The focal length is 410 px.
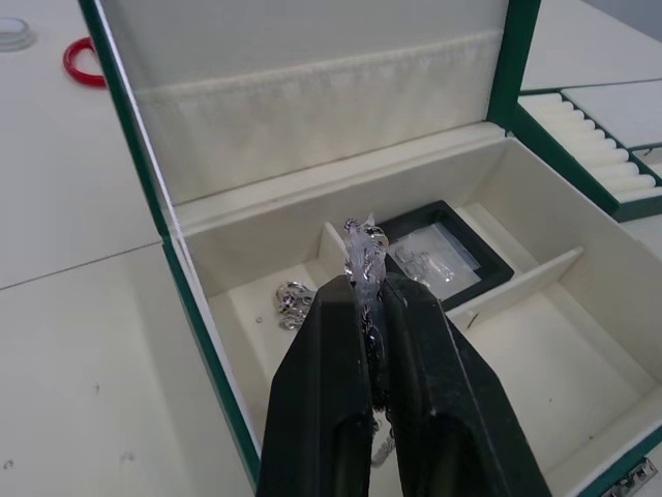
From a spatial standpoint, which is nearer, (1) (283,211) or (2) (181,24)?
(2) (181,24)

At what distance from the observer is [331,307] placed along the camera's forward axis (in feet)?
0.255

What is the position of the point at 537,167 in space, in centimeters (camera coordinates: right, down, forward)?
(12.6, -4.9, 24.7)

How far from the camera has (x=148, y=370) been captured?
20.0cm

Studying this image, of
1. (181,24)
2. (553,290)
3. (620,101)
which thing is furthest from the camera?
(620,101)

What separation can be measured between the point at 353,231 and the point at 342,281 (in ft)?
0.046

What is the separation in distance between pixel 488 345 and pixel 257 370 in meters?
0.127

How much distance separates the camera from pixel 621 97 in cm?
39.7

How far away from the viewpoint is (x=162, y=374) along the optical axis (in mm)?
199

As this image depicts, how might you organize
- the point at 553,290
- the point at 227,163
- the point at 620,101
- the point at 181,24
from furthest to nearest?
the point at 620,101 > the point at 553,290 > the point at 227,163 > the point at 181,24

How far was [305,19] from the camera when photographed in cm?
18.8

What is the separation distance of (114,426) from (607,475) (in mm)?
198

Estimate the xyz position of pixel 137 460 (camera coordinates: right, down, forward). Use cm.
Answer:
(-8.4, 9.2, 17.5)

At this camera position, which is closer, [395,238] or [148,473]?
[148,473]

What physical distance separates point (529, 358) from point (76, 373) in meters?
0.235

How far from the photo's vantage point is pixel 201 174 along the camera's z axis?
0.200 metres

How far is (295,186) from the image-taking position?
0.214 m

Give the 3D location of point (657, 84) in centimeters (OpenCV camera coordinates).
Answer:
(34.5, -17.3, 42.4)

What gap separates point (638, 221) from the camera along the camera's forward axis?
31.5cm

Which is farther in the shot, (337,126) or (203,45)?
(337,126)

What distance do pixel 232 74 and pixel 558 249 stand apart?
0.210 m

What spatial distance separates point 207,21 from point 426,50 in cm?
12.1

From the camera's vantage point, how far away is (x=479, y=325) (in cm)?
23.3
